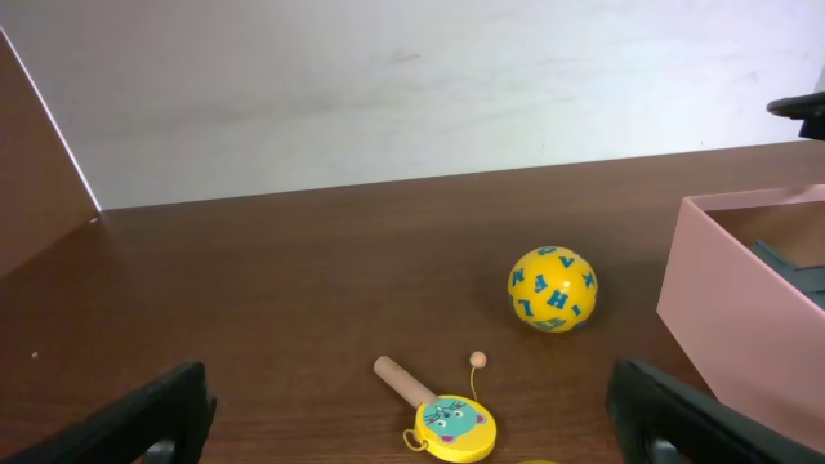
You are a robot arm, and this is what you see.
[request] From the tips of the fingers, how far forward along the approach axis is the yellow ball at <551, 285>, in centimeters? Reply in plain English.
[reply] 19.4 centimeters.
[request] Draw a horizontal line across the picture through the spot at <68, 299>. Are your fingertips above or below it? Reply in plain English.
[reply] The fingertips appear below the spot at <68, 299> in the picture.
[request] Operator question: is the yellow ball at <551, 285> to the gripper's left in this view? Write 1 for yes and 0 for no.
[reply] 0
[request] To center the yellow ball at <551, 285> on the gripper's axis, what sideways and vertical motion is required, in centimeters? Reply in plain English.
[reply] Shift 10.2 centimeters to the right and 10.1 centimeters down.
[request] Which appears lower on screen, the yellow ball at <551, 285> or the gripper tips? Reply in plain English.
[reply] In the photo, the gripper tips appear lower than the yellow ball at <551, 285>.
